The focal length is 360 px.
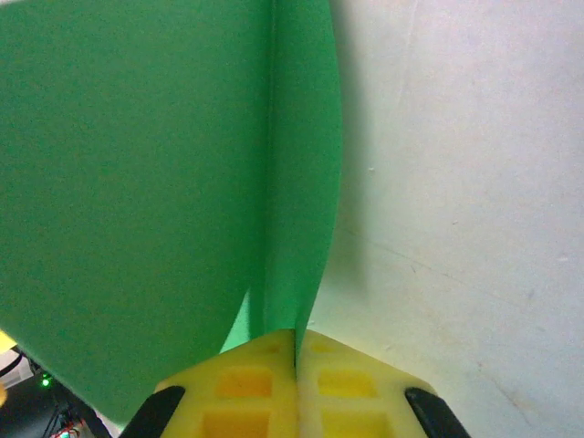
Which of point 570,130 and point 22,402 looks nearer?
point 570,130

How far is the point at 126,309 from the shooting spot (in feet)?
0.280

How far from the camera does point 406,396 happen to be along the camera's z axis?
0.061 metres

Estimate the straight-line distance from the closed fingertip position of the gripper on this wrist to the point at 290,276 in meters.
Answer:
0.018

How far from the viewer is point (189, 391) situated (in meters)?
0.063

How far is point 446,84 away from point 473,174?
16 mm

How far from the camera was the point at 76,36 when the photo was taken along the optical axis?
0.066 m

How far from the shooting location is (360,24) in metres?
0.068

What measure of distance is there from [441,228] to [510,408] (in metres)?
0.037

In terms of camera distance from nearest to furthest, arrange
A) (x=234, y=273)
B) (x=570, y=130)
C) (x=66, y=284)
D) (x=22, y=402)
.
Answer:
(x=570, y=130)
(x=66, y=284)
(x=234, y=273)
(x=22, y=402)

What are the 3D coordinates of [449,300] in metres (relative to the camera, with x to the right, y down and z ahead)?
(0.031, 0.016, 0.070)

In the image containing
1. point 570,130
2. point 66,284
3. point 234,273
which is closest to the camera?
point 570,130

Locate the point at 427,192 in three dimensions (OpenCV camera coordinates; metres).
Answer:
(0.026, -0.005, 0.068)

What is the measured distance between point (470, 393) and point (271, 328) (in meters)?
0.057

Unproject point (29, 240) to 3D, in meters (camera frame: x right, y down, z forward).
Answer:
(-0.052, 0.004, 0.071)

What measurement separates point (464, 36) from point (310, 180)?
42 millimetres

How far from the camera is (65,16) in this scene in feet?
0.210

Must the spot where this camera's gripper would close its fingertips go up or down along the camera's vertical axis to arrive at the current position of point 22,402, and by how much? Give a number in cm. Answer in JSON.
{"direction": "down", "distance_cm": 13.7}

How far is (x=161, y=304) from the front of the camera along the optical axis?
91 mm

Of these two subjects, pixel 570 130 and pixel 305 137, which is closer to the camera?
pixel 570 130

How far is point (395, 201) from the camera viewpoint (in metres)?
0.072

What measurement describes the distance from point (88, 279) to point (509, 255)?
0.084 m

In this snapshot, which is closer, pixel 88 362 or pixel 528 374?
pixel 528 374

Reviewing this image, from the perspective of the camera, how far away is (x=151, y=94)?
0.076 meters

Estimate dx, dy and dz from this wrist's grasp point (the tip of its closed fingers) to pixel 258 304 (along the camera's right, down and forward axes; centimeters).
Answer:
(-1.1, -0.8, 1.6)

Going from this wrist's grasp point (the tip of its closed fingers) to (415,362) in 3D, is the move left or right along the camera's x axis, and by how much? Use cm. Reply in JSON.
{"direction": "right", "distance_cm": 2.6}

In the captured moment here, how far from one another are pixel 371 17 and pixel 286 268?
6.3cm
